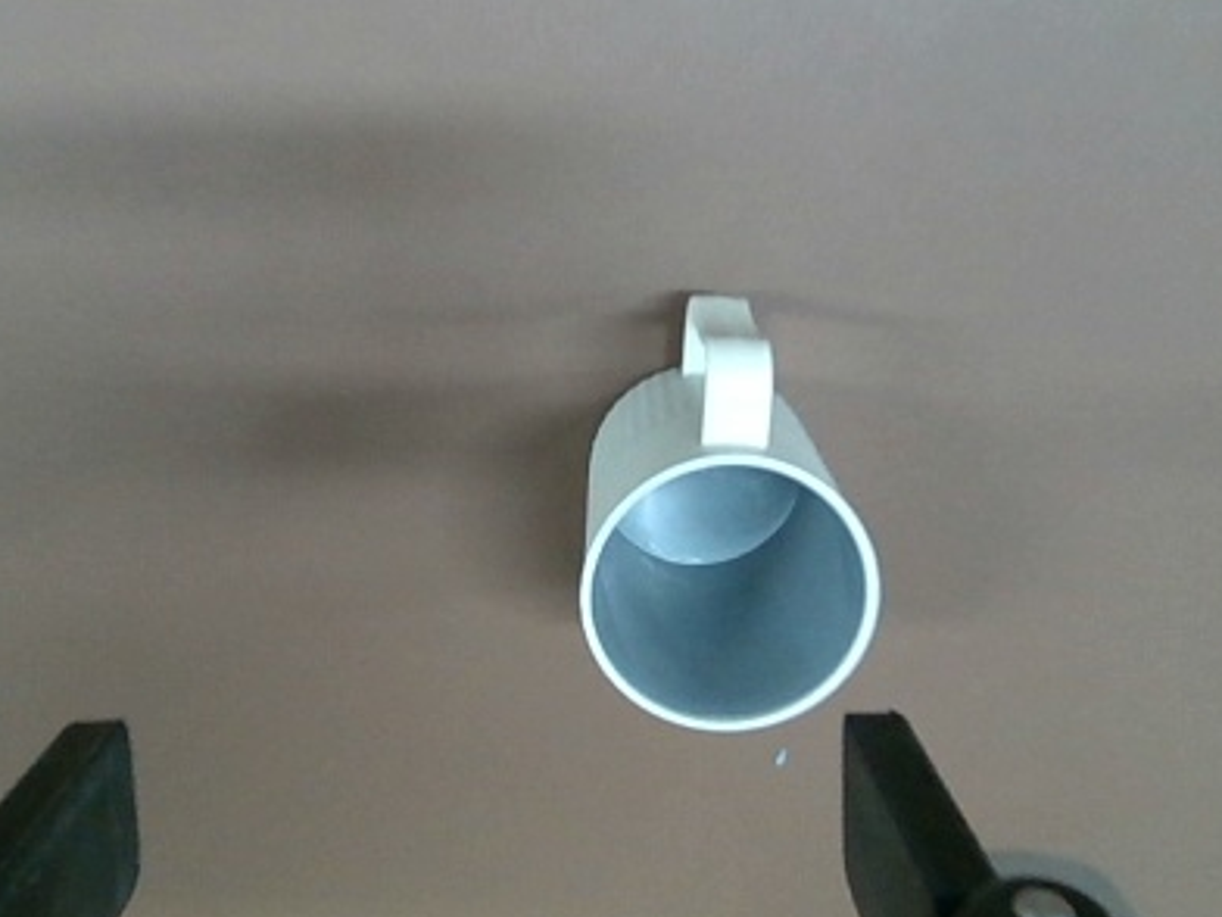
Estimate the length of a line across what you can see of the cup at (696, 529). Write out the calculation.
Physical size ≈ 11.1 cm
Edge pixels: (625, 393), (794, 716)
Size in pixels = √((794 − 625)² + (716 − 393)²) = 365 px
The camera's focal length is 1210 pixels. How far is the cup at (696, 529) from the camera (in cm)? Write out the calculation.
Distance from the camera = focal length × physical size ÷ size in pixels = 1210 × 11.1 ÷ 365 = 36.8 cm
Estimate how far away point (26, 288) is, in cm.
40.2
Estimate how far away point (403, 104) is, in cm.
38.5
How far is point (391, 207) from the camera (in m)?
0.393
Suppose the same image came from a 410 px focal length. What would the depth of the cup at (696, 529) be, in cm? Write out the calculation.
Distance from the camera = focal length × physical size ÷ size in pixels = 410 × 11.1 ÷ 365 = 12.5 cm
